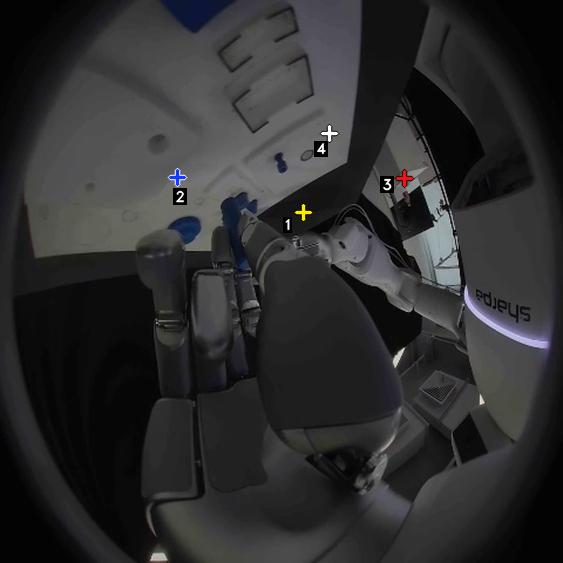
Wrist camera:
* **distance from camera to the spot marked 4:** 179 mm
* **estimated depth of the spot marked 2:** 147 mm
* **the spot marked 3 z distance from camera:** 1162 mm
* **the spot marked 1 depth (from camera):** 477 mm
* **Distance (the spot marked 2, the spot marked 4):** 203 mm
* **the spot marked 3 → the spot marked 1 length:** 1521 mm
